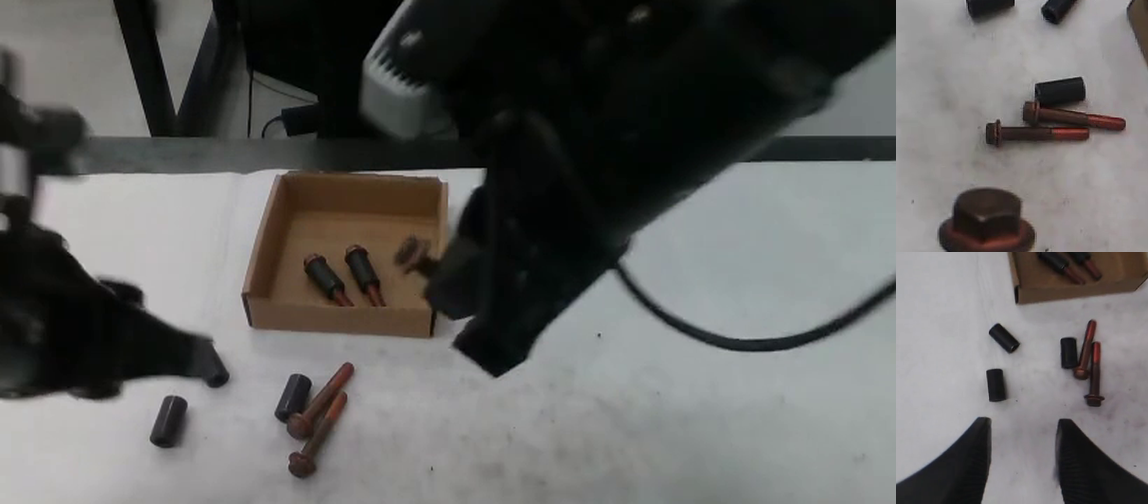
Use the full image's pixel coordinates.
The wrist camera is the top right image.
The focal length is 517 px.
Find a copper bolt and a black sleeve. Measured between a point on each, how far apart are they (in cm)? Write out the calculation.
Copper bolt: pixel (986, 229), depth ≈ 9.9 cm
Black sleeve: pixel (1060, 91), depth ≈ 36.7 cm
Offset across the image ≈ 8.2 cm
Depth offset = 36.7 - 9.9 = 26.8 cm
Total distance = √(offset across the image² + depth offset²) = √(8.2² + 26.8²) = 28.0 cm
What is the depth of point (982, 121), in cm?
37.7
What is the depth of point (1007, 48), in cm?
38.9
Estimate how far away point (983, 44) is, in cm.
39.0
